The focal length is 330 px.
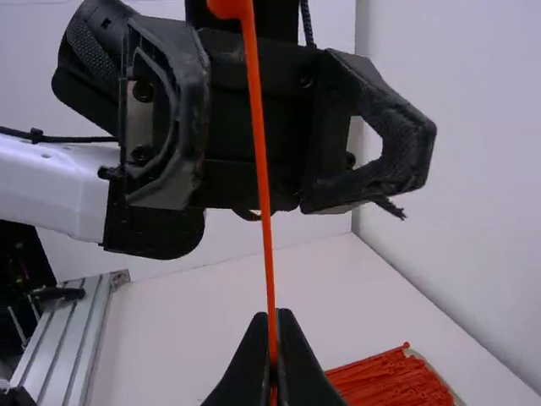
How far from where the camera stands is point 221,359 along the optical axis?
0.590 meters

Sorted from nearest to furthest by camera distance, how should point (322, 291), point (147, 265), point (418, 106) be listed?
1. point (418, 106)
2. point (322, 291)
3. point (147, 265)

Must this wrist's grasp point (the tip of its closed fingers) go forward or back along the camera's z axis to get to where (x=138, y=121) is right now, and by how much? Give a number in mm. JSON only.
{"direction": "forward", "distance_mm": 20}

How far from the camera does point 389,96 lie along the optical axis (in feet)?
0.298

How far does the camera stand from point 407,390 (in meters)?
0.503

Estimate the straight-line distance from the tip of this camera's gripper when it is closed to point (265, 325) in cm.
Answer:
1.5

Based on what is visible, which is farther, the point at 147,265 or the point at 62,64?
the point at 147,265

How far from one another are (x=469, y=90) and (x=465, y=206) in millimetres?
201

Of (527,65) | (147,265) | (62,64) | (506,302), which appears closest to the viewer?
(62,64)

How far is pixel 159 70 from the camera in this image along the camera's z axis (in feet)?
0.322

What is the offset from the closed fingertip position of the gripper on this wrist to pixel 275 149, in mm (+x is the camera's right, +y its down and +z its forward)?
(1, -61, 54)

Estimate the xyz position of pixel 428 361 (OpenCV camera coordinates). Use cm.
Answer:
(26.7, 26.3, 55.8)

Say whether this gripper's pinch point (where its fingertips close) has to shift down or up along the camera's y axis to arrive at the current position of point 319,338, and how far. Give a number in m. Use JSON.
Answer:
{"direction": "down", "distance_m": 0.212}

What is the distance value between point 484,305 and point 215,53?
66.4 cm

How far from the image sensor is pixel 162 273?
83.4cm

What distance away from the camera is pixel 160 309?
0.719 meters

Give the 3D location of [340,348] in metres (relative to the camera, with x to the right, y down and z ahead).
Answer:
(0.124, 0.255, 0.597)

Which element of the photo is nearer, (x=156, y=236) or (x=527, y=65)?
(x=156, y=236)

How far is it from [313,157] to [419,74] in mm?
623

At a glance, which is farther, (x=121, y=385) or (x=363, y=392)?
(x=121, y=385)

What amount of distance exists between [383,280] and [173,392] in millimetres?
494

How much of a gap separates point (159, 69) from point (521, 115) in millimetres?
555

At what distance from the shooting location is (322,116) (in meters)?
0.133

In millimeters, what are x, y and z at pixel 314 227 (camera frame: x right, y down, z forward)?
(118, 58, 925)

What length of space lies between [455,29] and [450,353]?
55.6 centimetres

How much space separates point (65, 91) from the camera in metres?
0.192

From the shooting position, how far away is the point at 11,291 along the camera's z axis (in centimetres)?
144.5
